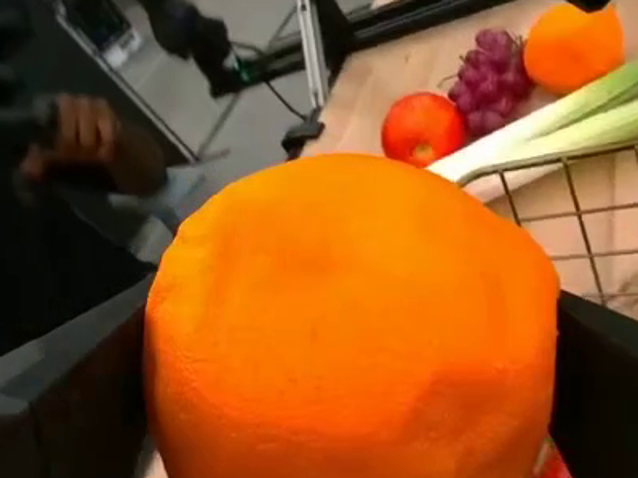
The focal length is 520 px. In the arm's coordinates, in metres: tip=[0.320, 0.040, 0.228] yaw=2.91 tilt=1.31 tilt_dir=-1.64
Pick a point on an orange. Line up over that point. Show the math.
Orange: pixel (352, 312)
Spot straight below the gripper: (345, 292)
Offset right in the picture ≈ 0.010 m
Offset up in the picture ≈ -0.026 m
Picture right, in the arm's axes = (cos(yaw), sin(yaw)) = (cos(2.91), sin(2.91)) = (-0.973, 0.230)
Picture up, in the arm's axes = (-sin(yaw), cos(yaw)) = (-0.230, -0.973)
Move = offset right · picture right + offset up · picture up = 0.010 · (-0.973, 0.230) + (-0.026) · (-0.230, -0.973) = (-0.004, 0.028) m
Target = tip + move = (0.320, 0.040) + (-0.004, 0.028) = (0.316, 0.068) m
Length of the move = √((-0.004)² + 0.028²) = 0.028 m
Lined up before the move (within 0.02 m)? 0.028 ≥ 0.02, so no
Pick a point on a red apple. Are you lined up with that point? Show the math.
Red apple: pixel (422, 127)
Spot straight below the gripper: (345, 292)
Offset right in the picture ≈ 0.014 m
Offset up in the picture ≈ 0.306 m
Picture right, in the arm's axes = (cos(yaw), sin(yaw)) = (cos(2.91), sin(2.91)) = (-0.973, 0.230)
Picture up, in the arm's axes = (-sin(yaw), cos(yaw)) = (-0.230, -0.973)
Move = offset right · picture right + offset up · picture up = 0.014 · (-0.973, 0.230) + 0.306 · (-0.230, -0.973) = (-0.084, -0.295) m
Target = tip + move = (0.320, 0.040) + (-0.084, -0.295) = (0.236, -0.255) m
Length of the move = √((-0.084)² + (-0.295)²) = 0.307 m
Lined up (within 0.02 m)? 0.307 ≥ 0.02, so no
